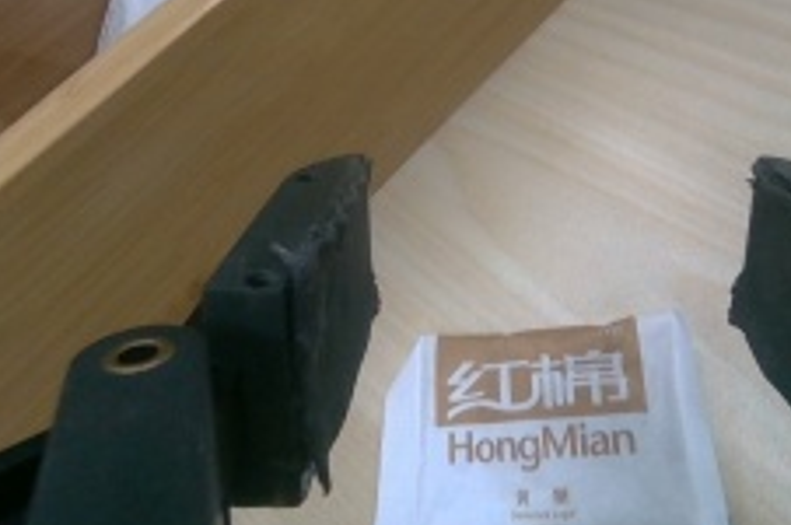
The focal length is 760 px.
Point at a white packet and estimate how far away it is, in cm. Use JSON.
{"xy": [547, 456], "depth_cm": 14.8}
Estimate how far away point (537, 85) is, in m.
0.213
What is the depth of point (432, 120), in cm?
20.8
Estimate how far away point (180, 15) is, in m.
0.146
